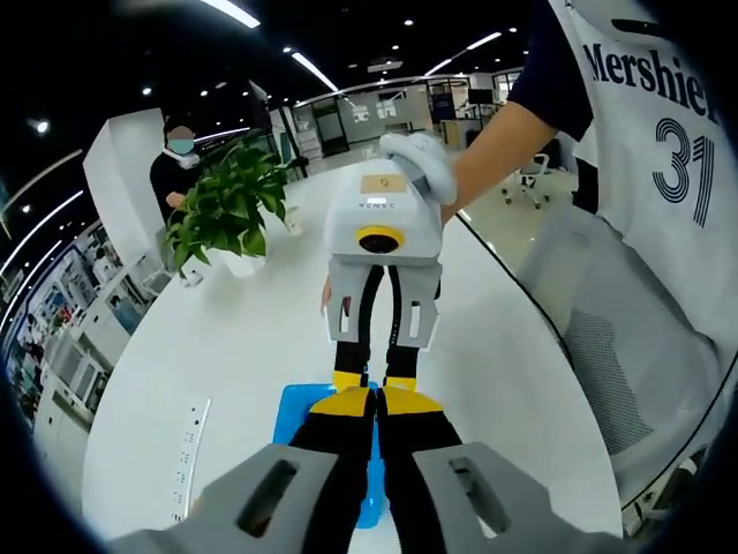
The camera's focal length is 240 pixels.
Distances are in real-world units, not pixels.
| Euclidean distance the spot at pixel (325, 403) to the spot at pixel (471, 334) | 296 mm. |
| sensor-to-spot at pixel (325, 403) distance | 88 mm. |
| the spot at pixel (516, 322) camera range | 323 mm. |
